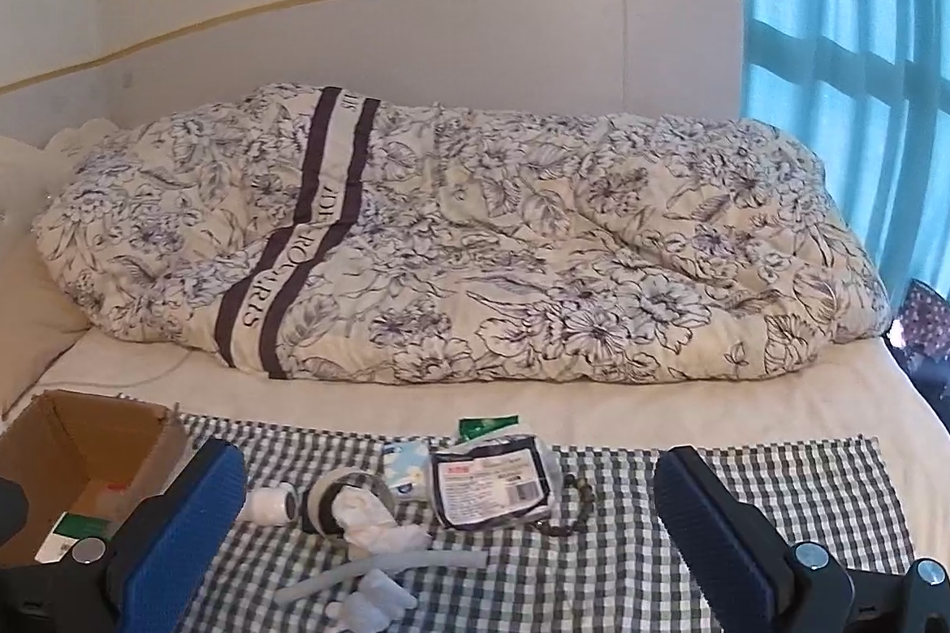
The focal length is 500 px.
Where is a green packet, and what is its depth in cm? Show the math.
Position in the image: (472, 425)
Opposite edges: (457, 432), (511, 415)
Size in the image = sqrt((511 - 457)**2 + (432 - 415)**2) = 57 px
True size ~ 6.2 cm
Distance = focal length * true size / size in the image = 500 * 6.2 / 57 = 54.4 cm
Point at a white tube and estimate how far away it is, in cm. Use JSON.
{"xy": [441, 557], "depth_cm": 42.3}
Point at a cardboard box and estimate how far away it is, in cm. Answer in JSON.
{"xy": [88, 454], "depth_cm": 48.1}
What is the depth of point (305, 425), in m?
0.619
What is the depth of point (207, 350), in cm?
74.6
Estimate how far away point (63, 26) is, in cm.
112.3
